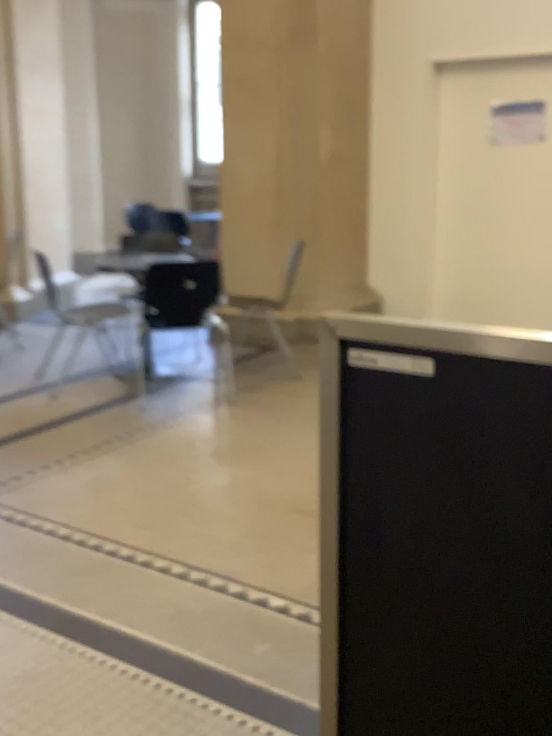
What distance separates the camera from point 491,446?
1.14 metres

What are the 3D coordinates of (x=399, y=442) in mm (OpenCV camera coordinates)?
(161, 97, 1205)

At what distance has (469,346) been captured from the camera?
1119mm

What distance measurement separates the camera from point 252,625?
2.72 metres

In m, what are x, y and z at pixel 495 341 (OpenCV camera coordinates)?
(0.26, -0.03, 1.10)

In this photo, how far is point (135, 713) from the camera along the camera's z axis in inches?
91.4

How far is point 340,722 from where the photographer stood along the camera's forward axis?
135cm

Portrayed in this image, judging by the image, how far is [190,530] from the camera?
340 centimetres

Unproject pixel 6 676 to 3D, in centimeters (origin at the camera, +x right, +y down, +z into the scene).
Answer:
(-73, 83, 247)

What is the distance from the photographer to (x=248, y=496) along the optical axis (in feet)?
12.2

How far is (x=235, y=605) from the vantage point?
285 cm

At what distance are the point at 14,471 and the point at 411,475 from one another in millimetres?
3103

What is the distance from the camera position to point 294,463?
4077mm
